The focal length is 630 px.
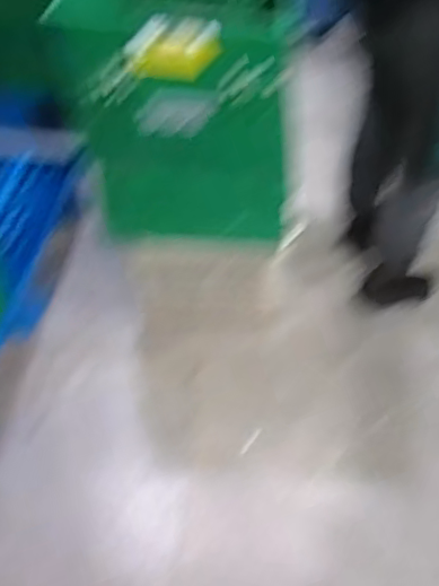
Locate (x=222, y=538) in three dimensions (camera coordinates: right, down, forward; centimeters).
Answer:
(0.7, 49.7, 125.7)

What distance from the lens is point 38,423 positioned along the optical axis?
58.07 inches

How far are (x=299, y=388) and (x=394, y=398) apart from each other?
0.228 m

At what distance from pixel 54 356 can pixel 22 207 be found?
1.309 feet

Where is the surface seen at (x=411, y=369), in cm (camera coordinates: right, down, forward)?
(47.4, 19.1, 150.9)

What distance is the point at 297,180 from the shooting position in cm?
147.7

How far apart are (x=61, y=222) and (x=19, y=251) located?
136 millimetres

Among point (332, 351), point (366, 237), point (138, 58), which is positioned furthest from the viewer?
point (366, 237)

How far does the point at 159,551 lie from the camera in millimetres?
1258

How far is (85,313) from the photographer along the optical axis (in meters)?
1.702

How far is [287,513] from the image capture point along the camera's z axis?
125.6 centimetres

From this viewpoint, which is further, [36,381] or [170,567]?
[36,381]

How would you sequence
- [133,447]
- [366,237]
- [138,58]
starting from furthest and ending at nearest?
[366,237] > [133,447] > [138,58]

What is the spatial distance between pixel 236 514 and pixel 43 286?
0.787 meters

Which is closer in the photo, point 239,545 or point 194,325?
point 239,545

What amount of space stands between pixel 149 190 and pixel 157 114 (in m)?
0.162

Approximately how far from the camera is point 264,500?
1.290 meters

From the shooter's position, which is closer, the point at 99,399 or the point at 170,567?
the point at 170,567

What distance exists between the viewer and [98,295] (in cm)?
172.9

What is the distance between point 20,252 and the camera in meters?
1.671

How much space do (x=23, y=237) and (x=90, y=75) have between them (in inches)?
25.27

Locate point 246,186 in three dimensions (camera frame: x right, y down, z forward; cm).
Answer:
(6.2, -22.2, 137.9)

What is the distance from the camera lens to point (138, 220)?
1.354 meters
